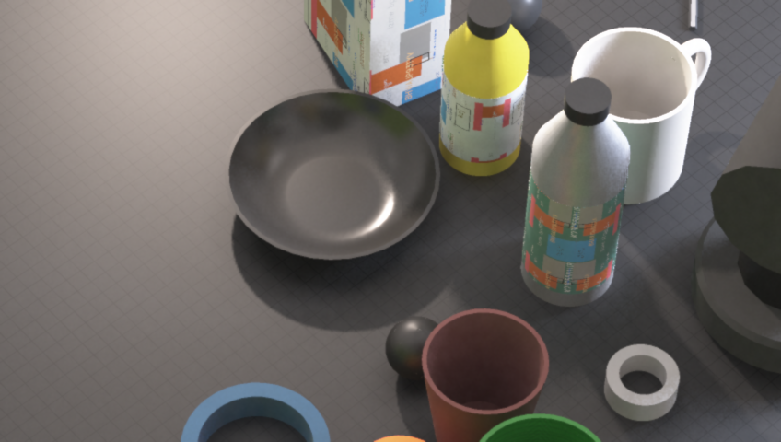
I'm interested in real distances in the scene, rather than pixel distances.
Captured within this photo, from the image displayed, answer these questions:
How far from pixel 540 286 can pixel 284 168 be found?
0.207 metres

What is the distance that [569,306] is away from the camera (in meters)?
1.936

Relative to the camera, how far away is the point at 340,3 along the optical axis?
6.539ft

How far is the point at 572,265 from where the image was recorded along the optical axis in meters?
1.898

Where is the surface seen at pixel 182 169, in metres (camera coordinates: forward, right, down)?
(2.001, -0.147, -0.036)

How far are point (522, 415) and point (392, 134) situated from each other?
315 millimetres

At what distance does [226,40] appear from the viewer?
6.803 feet

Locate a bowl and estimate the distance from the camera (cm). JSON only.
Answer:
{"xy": [332, 174], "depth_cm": 199.6}

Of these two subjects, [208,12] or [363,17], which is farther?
[208,12]

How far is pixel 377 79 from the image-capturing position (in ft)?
6.568

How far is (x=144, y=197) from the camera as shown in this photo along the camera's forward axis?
1.985 metres

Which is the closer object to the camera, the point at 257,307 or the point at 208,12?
the point at 257,307

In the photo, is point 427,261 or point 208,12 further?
point 208,12

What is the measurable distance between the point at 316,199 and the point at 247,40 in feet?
0.520

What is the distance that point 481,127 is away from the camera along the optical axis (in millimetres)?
1958

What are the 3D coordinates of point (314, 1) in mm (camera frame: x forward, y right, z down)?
(2046, -55, -160)

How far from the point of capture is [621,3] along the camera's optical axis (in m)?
2.103

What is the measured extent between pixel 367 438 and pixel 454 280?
0.143 m
